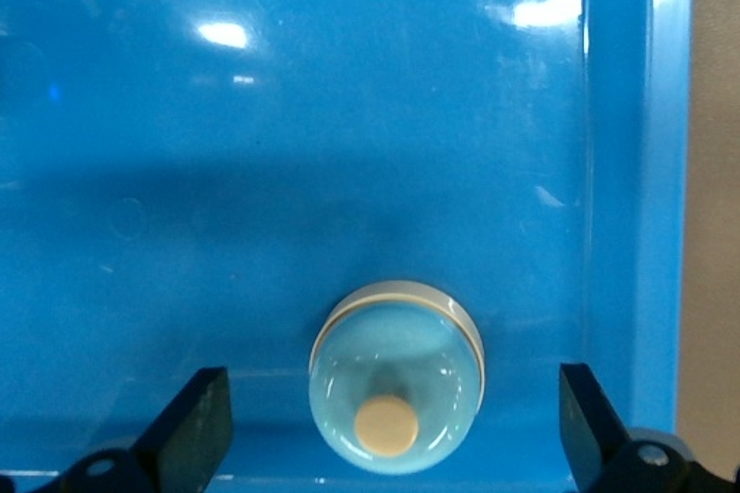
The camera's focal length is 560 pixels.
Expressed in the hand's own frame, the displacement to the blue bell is 0.0in right, 0.3in down and 0.5in forward.
